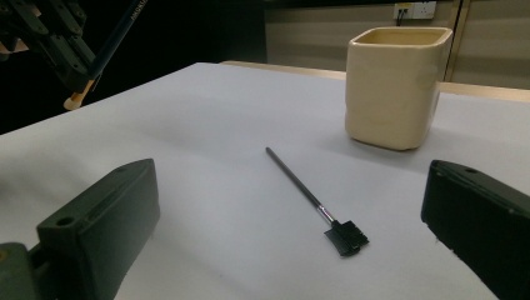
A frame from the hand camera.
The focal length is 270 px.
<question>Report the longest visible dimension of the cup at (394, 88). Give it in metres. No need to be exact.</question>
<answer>0.13</answer>
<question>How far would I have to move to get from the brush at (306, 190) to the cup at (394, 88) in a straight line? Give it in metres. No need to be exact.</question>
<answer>0.12</answer>
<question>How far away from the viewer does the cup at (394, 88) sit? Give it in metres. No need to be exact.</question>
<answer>0.25</answer>
